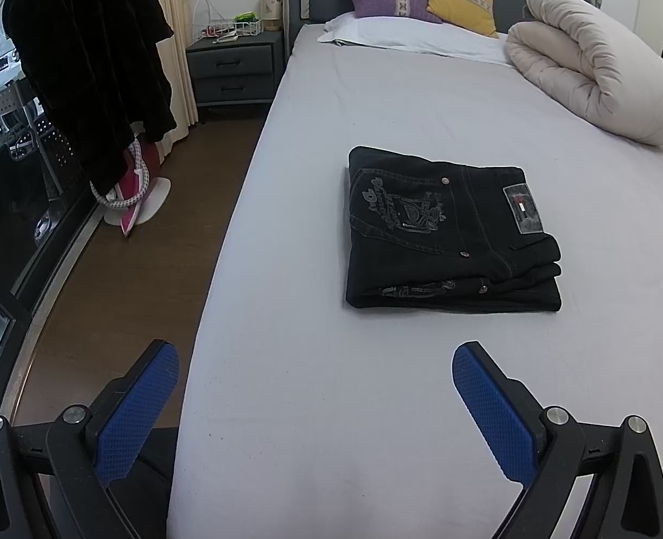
Camera distance of the spot at (252, 456)?

8.5 inches

Camera-to-spot at (449, 332) range?

11.5 inches

What depth would a depth sensor at the camera report for the spot at (93, 345)?

30.5 inches

Depth estimate for the spot at (148, 138), please.

39.1 inches

I want the one farther from the camera, the spot at (432, 256) or the spot at (422, 512).

the spot at (432, 256)

